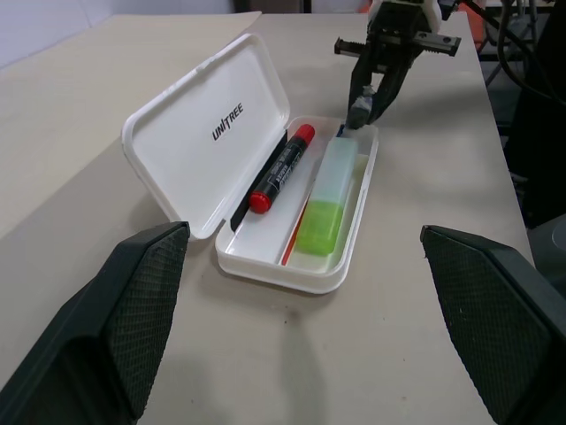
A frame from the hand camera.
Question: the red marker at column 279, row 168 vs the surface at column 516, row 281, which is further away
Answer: red marker at column 279, row 168

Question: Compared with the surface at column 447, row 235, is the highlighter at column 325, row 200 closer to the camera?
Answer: nope

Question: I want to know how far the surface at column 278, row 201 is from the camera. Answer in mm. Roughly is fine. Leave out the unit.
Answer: 272

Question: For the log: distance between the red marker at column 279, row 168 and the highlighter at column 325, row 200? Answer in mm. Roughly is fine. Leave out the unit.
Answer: 53

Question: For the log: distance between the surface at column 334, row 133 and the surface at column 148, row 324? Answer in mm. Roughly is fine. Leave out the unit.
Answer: 295

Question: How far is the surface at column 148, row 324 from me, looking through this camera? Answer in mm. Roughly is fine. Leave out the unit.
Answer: 72

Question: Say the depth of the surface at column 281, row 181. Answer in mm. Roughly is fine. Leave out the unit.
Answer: 275

